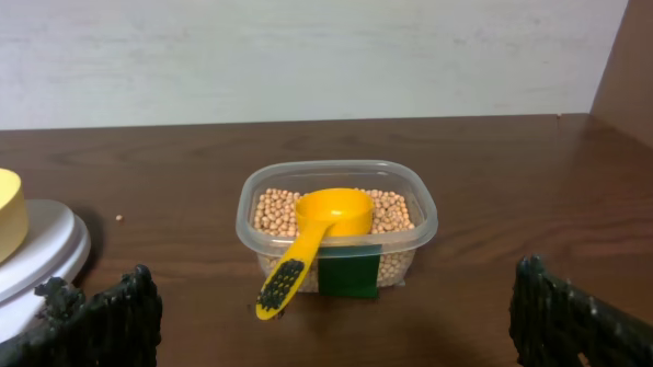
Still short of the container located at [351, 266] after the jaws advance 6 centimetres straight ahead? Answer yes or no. yes
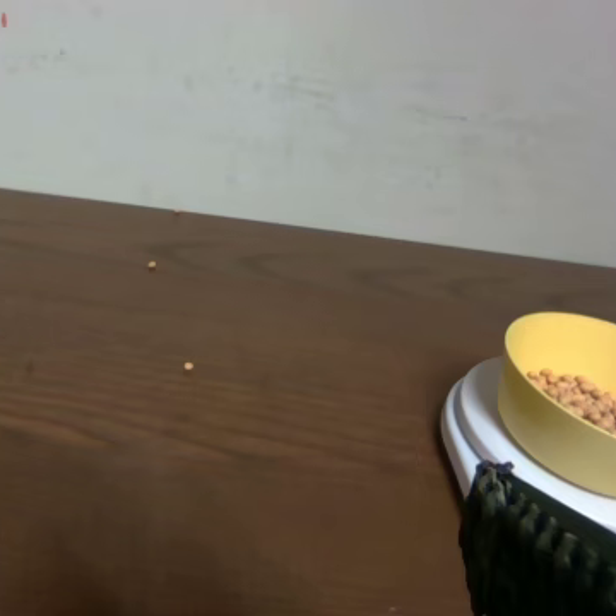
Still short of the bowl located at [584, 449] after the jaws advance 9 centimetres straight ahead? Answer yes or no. yes
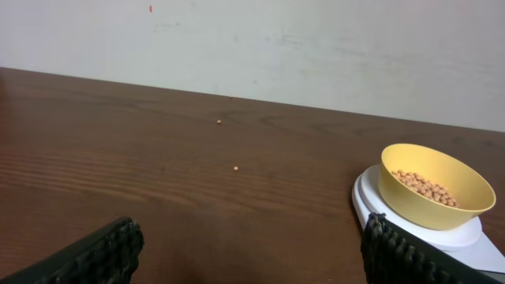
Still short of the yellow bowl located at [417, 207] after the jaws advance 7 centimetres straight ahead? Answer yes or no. yes
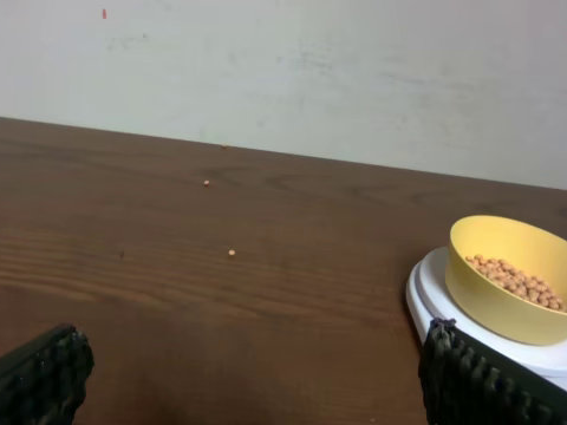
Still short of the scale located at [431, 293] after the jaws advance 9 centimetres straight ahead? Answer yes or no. yes
